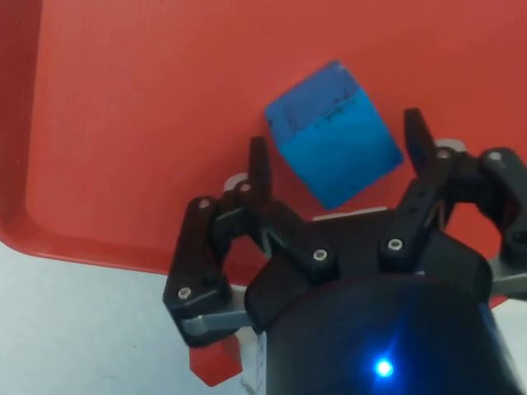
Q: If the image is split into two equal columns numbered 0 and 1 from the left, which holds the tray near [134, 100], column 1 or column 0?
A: Column 0.
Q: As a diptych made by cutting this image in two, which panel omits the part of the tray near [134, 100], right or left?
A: Right.
